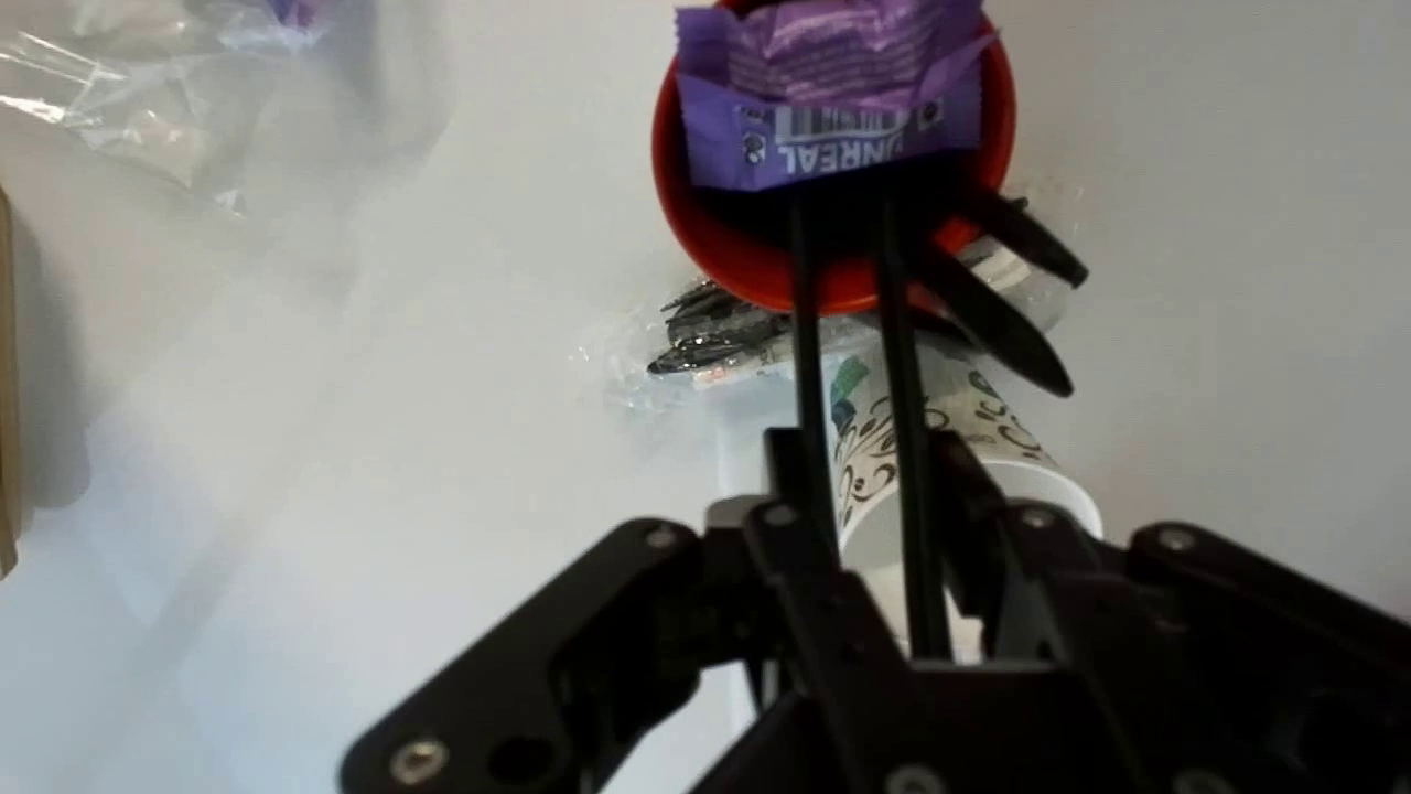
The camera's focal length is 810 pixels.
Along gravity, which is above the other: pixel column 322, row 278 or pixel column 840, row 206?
Pixel column 840, row 206 is higher.

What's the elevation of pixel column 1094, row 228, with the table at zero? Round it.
It's 0 centimeters up.

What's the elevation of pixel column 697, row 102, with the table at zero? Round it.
Its height is 12 centimeters.

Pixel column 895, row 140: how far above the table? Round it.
Its height is 12 centimeters.

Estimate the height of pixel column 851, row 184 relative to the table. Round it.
It's 11 centimeters up.

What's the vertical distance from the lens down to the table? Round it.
It's 30 centimeters up.

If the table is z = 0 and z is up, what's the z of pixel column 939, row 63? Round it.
Its height is 11 centimeters.

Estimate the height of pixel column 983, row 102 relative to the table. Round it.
It's 10 centimeters up.

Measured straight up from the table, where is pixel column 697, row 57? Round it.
Its height is 12 centimeters.

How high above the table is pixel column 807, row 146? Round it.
It's 12 centimeters up.

